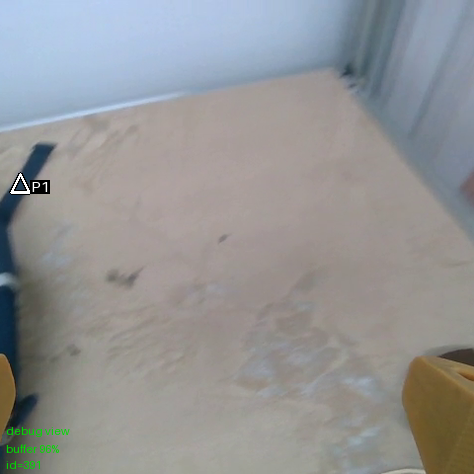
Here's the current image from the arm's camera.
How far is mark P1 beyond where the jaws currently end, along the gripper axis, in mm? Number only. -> 356
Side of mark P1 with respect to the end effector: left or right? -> left
